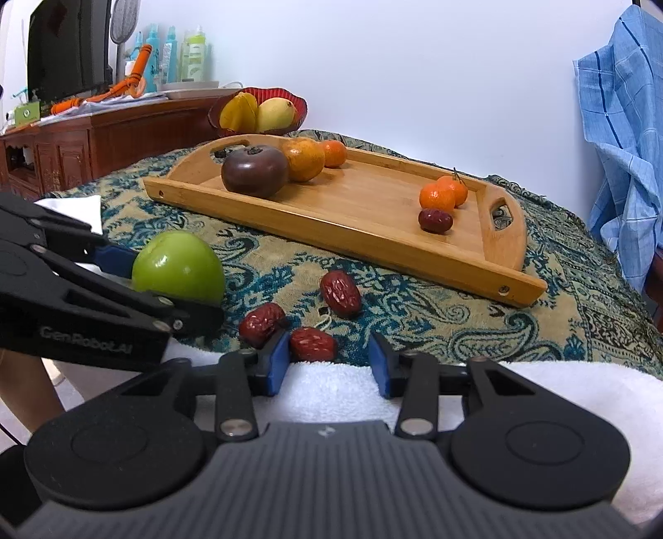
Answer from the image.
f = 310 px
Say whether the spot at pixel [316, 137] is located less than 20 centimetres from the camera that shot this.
nope

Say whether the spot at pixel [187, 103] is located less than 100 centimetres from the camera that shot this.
yep

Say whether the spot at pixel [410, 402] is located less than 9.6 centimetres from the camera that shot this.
yep

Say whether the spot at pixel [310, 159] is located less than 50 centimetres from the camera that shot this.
yep

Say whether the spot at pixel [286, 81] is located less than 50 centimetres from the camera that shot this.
nope

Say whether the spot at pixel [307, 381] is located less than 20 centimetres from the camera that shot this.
yep

